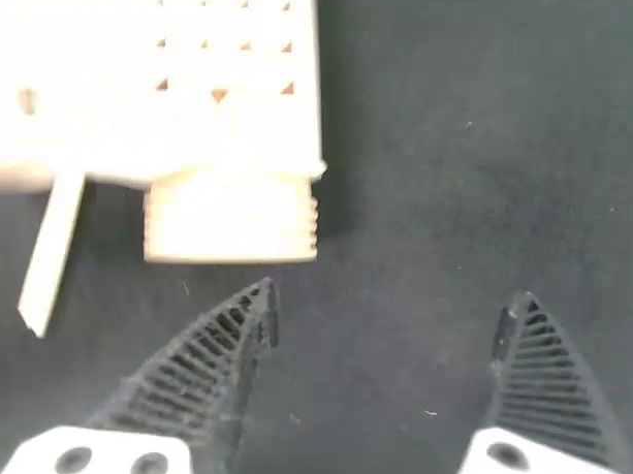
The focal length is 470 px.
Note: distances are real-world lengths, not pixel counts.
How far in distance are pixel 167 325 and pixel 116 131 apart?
0.370ft

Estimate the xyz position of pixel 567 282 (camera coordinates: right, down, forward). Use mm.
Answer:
(146, 26, 277)

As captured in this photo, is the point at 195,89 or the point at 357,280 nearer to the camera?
the point at 195,89

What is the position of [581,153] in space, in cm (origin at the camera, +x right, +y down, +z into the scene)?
(15.0, -4.7, 26.9)

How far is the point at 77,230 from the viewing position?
0.764ft

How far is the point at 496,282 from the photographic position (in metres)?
0.270

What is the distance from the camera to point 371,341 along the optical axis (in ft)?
0.859

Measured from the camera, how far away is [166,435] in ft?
0.272

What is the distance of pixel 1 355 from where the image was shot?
234mm

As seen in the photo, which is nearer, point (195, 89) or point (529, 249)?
point (195, 89)

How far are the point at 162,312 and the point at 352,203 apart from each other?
0.377 ft

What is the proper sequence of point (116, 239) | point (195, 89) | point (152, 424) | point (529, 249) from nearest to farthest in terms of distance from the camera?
1. point (152, 424)
2. point (195, 89)
3. point (116, 239)
4. point (529, 249)

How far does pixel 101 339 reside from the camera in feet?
0.785

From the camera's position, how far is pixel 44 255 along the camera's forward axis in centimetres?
23.1

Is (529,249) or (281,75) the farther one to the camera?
(529,249)

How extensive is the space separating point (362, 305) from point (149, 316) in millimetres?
113

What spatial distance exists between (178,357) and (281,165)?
0.309 feet

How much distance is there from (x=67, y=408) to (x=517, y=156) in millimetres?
275

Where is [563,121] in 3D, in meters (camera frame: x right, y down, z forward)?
(0.137, -0.064, 0.264)

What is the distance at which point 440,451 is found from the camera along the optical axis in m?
0.274

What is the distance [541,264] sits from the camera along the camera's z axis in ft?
0.896

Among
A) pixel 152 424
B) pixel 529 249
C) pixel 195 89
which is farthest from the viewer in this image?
pixel 529 249

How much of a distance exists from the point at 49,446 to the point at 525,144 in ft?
0.856
